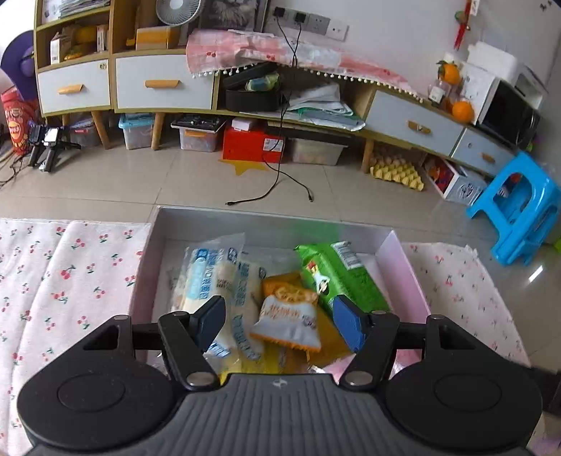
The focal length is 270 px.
Point to the pink box. If something is missing from the image, reply "absent".
Answer:
(x=407, y=267)
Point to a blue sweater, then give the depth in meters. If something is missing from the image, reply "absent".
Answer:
absent
Say which is more distant from the camera: the green packet or the point at (x=357, y=162). If something is missing from the image, reply "absent".
Answer:
The point at (x=357, y=162)
